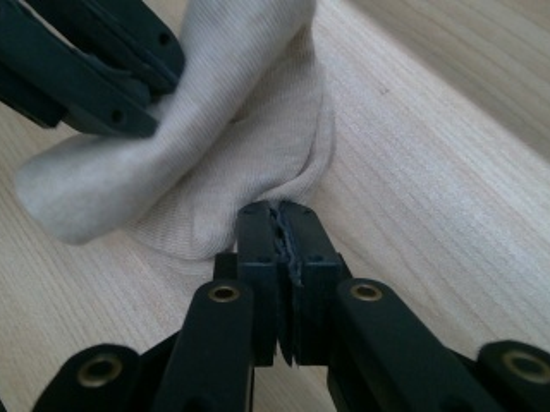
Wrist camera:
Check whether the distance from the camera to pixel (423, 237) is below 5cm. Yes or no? no
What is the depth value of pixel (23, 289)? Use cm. approx. 11.7cm
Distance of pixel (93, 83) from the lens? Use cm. approx. 6.9cm
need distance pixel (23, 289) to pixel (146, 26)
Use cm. approx. 9.6cm
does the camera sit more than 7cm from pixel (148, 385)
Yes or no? no
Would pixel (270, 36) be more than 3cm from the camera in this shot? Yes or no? yes
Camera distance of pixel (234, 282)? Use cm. approx. 5.8cm
